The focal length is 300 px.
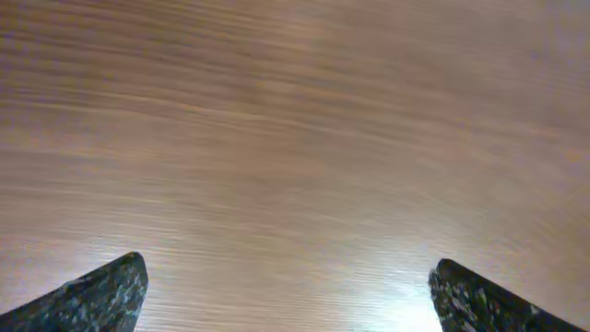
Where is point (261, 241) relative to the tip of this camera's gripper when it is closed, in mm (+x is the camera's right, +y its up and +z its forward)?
(-19, -10, 80)

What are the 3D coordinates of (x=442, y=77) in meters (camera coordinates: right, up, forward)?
(0.085, 0.052, 0.173)

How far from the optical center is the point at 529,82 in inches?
6.99

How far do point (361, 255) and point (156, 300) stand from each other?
12.5cm

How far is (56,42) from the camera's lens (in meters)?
0.156

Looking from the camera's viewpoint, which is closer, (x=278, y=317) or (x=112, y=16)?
(x=112, y=16)

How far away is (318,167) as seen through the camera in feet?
0.569

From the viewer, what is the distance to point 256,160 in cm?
17.0

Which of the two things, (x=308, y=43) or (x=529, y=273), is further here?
(x=529, y=273)

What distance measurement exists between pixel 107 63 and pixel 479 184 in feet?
0.739

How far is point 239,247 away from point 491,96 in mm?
174

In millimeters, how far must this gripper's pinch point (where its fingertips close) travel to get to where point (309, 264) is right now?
88

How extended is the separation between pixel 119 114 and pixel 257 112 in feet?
0.247

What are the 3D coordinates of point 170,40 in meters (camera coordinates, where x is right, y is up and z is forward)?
(-0.068, 0.068, 0.160)

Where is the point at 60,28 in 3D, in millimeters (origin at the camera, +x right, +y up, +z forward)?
(-124, 73, 156)

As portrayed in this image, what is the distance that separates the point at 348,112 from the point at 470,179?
87 mm

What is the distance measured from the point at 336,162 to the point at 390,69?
0.061m

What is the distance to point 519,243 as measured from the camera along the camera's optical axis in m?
0.189

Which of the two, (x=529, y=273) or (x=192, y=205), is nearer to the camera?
(x=192, y=205)

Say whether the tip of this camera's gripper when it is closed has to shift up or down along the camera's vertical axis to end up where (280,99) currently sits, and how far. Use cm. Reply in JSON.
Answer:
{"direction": "up", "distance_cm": 7.1}

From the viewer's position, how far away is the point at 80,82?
0.159 m

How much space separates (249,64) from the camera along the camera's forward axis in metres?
0.165

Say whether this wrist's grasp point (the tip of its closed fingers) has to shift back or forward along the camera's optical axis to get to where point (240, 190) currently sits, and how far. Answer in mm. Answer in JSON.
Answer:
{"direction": "forward", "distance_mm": 76}

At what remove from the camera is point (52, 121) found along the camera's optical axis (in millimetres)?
160

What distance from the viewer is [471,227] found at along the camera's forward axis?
18.5 cm
